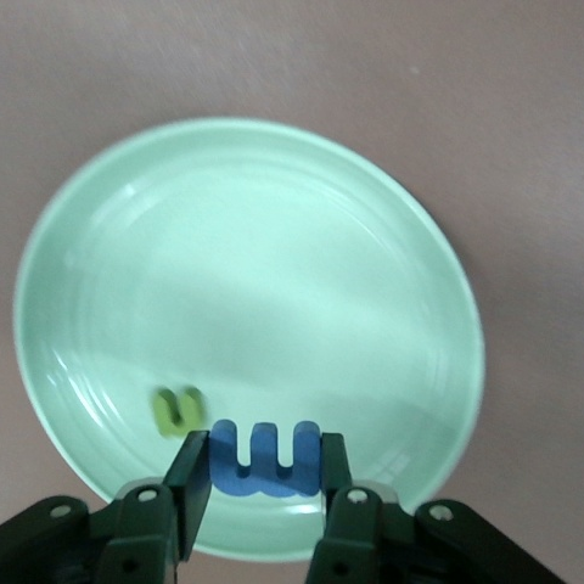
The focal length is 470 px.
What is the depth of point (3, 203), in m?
0.223
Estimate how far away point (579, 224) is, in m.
0.189
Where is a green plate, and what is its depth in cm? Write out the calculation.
Pixel: (234, 258)
Edges: (15, 304), (477, 318)
Span in the image = √((477 − 15)² + (318 − 304)²) = 462 px
Real span ≈ 19.0 cm
Distance from the camera = focal length × real span / span in the image = 470 × 19.0 / 462 = 19.3 cm
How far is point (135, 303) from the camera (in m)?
0.220
